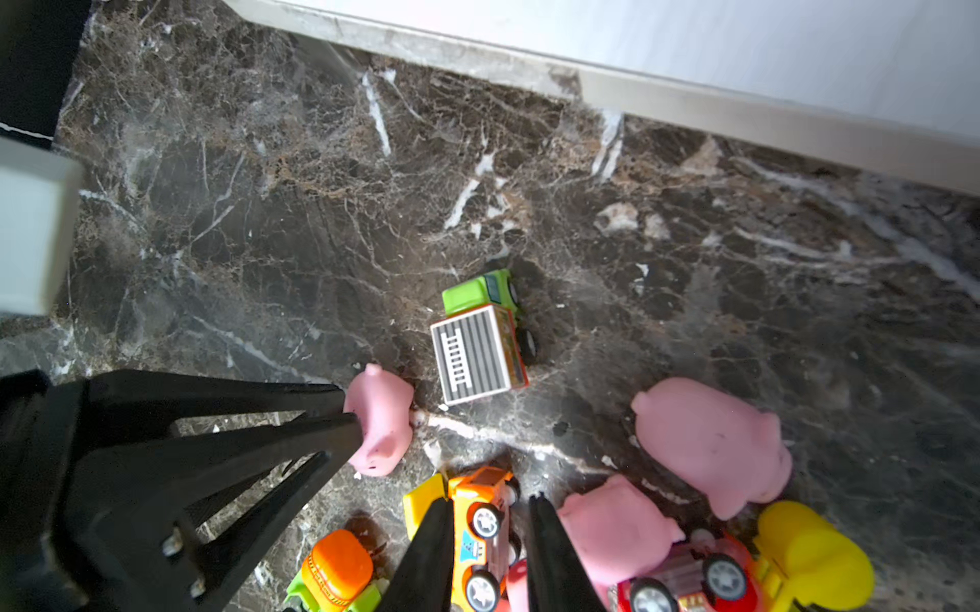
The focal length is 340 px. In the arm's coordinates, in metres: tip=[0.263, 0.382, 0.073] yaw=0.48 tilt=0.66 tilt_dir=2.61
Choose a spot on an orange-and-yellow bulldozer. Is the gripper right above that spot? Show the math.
Orange-and-yellow bulldozer: at (479, 503)
Spot straight below the gripper: (538, 450)
Offset right in the picture ≈ -0.016 m
Offset up in the picture ≈ -0.013 m
Picture right, in the arm's axes = (cos(yaw), sin(yaw)) = (cos(0.48), sin(0.48)) = (0.887, 0.462)
Picture up, in the arm's axes = (-sin(yaw), cos(yaw)) = (-0.462, 0.887)
Move = offset right * picture right + offset up * picture up = -0.016 * (0.887, 0.462) + (-0.013) * (-0.462, 0.887) = (-0.008, -0.019) m
Target = tip + move = (0.263, 0.382) + (-0.008, -0.019) = (0.255, 0.363) m
Distance to move = sqrt((-0.008)^2 + (-0.019)^2) = 0.021 m
Lined up (within 0.02 m)? 0.021 >= 0.02, so no
